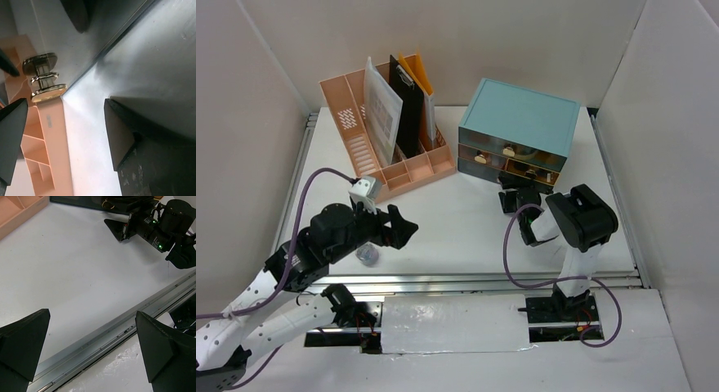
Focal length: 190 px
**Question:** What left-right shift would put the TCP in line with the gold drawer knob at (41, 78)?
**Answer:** Left 1.5 cm

